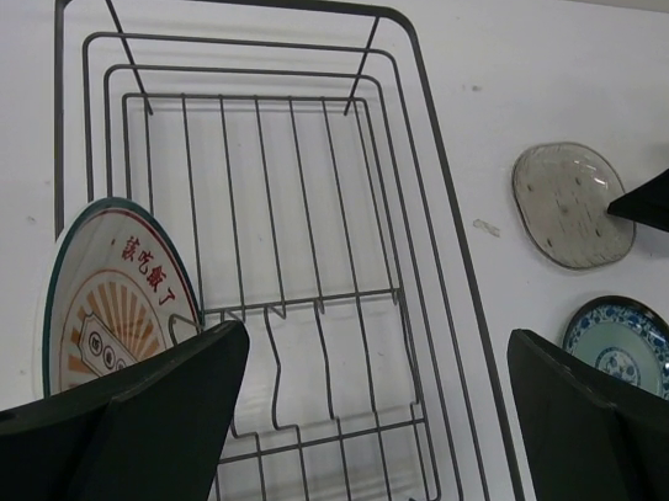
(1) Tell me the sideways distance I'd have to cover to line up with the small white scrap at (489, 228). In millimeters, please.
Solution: 100 millimeters to the right
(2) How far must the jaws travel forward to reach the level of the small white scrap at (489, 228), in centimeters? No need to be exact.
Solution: 27 centimeters
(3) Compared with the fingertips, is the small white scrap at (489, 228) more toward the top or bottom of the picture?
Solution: top
